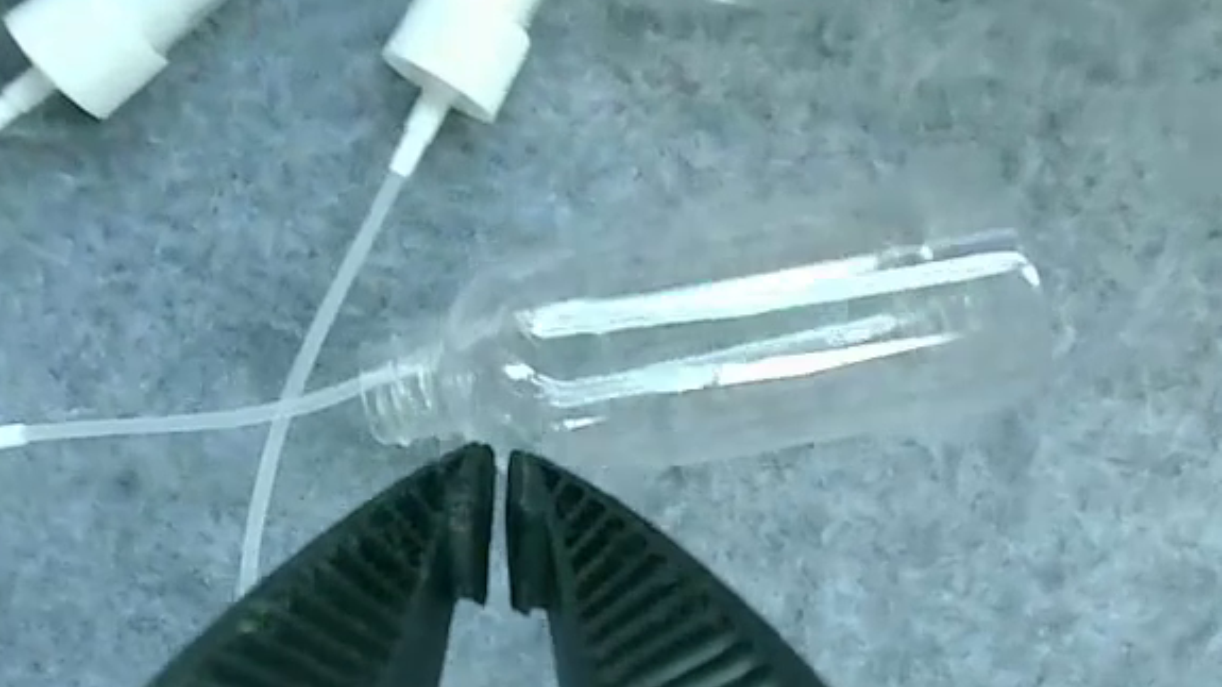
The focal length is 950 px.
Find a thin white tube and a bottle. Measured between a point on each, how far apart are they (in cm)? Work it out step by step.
Thin white tube: at (355, 258), depth ≈ 18.9 cm
Bottle: at (696, 339), depth ≈ 18.7 cm
Offset across the image ≈ 6.9 cm
Depth offset = 18.9 - 18.7 = 0.2 cm
Total distance = √(offset across the image² + depth offset²) = √(6.9² + 0.2²) = 6.9 cm
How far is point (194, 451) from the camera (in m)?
0.189
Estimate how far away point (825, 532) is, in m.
0.186
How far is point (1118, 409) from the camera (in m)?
0.185
